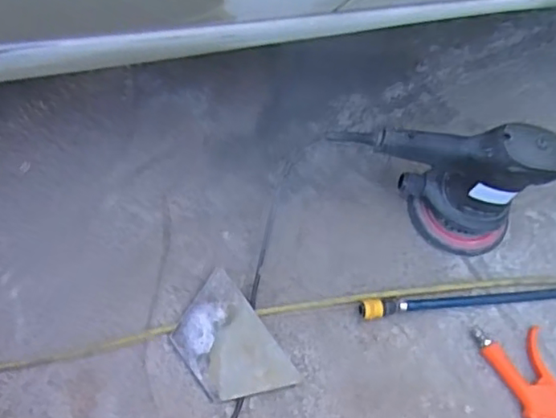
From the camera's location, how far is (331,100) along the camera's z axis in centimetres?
93.5

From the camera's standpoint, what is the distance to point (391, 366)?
769 mm

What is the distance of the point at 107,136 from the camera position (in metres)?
0.842

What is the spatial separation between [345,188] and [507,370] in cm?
31.9

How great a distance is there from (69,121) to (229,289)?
0.351 m

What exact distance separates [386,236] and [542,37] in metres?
0.497

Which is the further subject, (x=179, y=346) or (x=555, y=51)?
(x=555, y=51)

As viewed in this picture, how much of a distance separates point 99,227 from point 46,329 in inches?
6.17

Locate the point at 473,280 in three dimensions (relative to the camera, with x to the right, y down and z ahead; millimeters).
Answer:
(269, 103, 848)

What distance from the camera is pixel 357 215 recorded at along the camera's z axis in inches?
33.26

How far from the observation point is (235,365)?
715 mm

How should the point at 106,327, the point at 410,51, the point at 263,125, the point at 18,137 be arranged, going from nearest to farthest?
1. the point at 106,327
2. the point at 18,137
3. the point at 263,125
4. the point at 410,51

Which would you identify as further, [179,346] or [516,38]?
[516,38]

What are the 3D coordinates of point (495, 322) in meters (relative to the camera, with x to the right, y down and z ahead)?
(0.290, 0.157, 0.822)

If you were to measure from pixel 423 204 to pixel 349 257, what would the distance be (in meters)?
0.133

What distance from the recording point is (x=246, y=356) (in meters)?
0.723

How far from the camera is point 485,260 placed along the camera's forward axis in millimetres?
862

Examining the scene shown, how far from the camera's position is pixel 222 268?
0.777 metres

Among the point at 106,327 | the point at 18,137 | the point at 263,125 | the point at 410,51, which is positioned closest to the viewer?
the point at 106,327

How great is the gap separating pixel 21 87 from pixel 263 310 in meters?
0.492

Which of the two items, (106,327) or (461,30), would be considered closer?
(106,327)

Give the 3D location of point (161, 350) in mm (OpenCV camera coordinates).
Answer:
(-148, 179, 714)

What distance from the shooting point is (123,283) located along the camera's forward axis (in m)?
0.744
